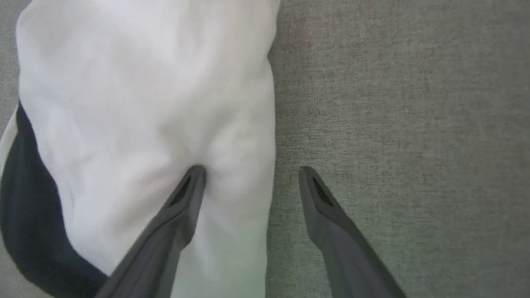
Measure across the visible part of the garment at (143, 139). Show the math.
True size: about 12.2 cm
Edges: (35, 137), (274, 143)
Size in the image = sqrt((274 - 35)^2 + (143 - 137)^2) = 239 px
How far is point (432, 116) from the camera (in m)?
0.119
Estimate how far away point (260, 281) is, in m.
0.124
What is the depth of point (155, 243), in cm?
6.9
